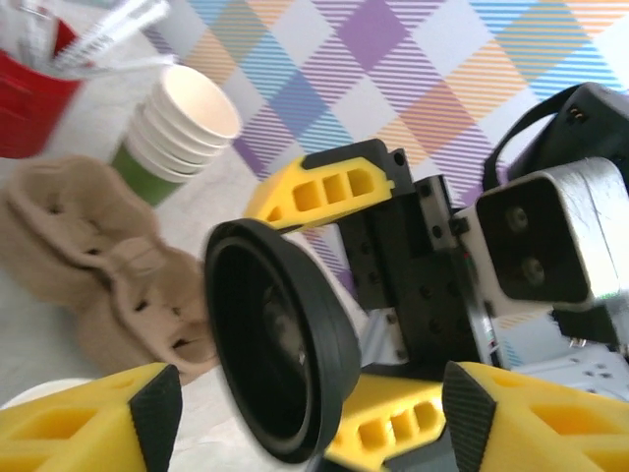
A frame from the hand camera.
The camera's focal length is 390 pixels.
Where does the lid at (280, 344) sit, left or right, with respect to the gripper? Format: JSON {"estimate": "left"}
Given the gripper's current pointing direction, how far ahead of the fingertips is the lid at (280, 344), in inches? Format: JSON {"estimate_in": 1.6}
